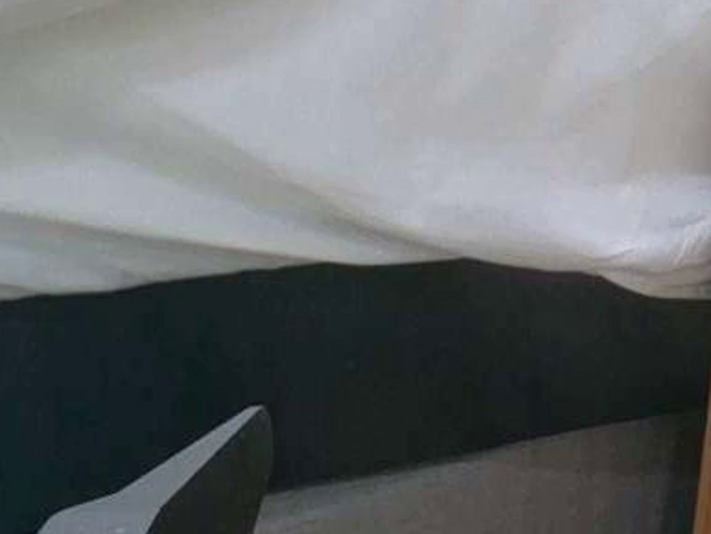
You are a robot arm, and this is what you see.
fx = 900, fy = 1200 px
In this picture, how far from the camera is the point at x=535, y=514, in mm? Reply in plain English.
The point at x=535, y=514 has a depth from the camera of 803 mm.
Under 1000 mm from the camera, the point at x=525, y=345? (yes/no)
yes
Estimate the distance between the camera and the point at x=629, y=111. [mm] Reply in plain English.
The distance from the camera to the point at x=629, y=111 is 689 mm.
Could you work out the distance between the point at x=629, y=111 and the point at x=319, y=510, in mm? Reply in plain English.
The point at x=319, y=510 lies at a distance from the point at x=629, y=111 of about 341 mm.
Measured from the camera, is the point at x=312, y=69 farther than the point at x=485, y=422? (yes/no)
no
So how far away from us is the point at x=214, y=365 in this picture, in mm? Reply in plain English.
The camera is separated from the point at x=214, y=365 by 672 mm.
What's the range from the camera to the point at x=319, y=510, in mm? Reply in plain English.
Looking through the camera, the point at x=319, y=510 is about 726 mm away.
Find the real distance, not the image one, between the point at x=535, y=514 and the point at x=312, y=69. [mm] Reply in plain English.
In the real scene, the point at x=535, y=514 and the point at x=312, y=69 are separated by 373 mm, point to point.
